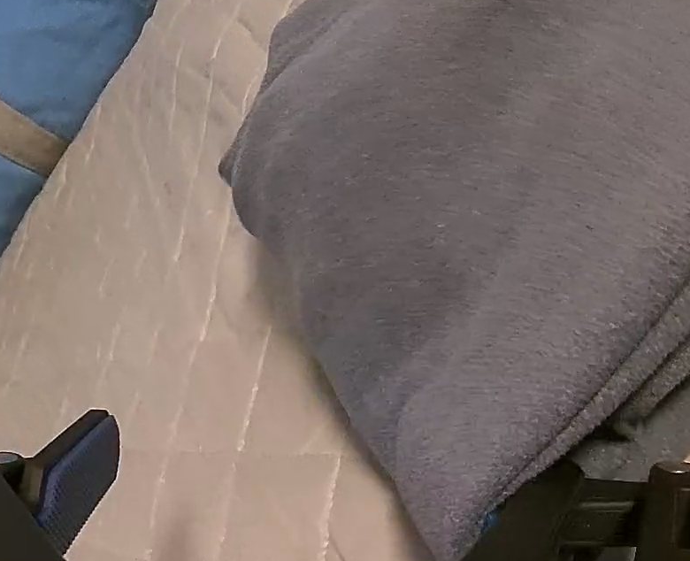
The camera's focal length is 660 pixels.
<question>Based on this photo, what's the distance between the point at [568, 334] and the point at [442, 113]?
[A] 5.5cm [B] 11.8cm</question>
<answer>[A]</answer>
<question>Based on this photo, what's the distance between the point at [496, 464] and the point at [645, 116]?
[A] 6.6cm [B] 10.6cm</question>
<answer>[A]</answer>
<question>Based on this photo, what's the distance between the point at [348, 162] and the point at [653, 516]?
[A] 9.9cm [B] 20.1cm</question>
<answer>[A]</answer>
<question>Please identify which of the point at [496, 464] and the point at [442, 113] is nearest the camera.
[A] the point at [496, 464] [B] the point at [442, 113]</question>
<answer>[A]</answer>
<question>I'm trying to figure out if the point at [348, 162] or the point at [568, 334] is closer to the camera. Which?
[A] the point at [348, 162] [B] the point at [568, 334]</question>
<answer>[B]</answer>
